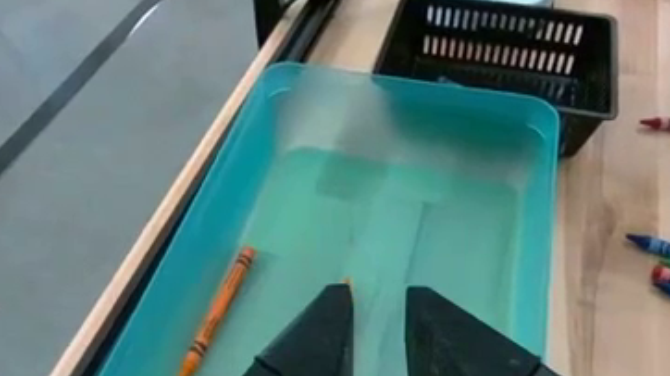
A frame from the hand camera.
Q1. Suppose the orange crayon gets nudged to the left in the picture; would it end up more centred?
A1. no

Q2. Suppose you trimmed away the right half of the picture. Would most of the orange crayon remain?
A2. yes

